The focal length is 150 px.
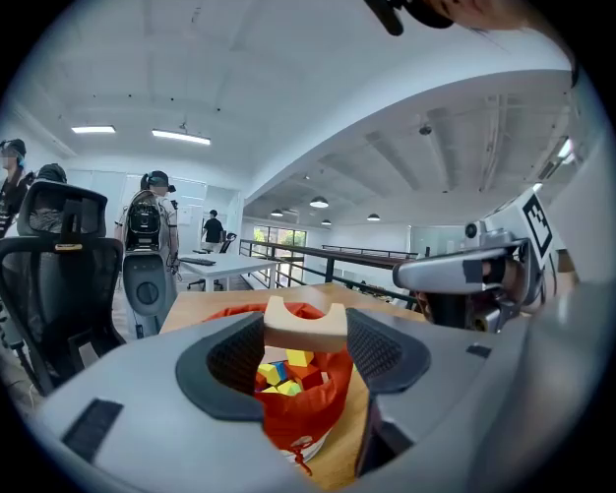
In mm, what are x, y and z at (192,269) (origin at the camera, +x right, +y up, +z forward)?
(-1025, -210, 1113)

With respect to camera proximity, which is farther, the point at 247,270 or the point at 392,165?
the point at 392,165

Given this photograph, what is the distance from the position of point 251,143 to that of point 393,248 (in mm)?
5700

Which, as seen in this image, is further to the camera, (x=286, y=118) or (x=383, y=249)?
(x=383, y=249)

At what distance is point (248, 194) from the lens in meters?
3.63

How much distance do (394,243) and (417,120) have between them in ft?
13.39

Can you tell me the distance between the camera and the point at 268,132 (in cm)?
283.3

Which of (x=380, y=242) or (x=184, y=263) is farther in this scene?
(x=380, y=242)

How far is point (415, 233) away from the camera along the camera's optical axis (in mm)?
4659

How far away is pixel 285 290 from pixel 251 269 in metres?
0.76

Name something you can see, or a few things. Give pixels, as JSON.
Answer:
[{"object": "pale wooden arch block", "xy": [304, 327]}, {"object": "container", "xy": [304, 397]}]

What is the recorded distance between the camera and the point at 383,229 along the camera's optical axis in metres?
5.36

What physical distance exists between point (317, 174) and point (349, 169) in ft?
3.40

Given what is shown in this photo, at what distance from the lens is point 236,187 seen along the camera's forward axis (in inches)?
143.23

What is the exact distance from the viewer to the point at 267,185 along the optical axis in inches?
108.40

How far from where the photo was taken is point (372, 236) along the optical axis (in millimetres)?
5660

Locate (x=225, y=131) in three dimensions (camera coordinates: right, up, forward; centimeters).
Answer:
(-194.3, 272.6, 267.5)

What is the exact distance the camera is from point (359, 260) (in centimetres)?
107.2
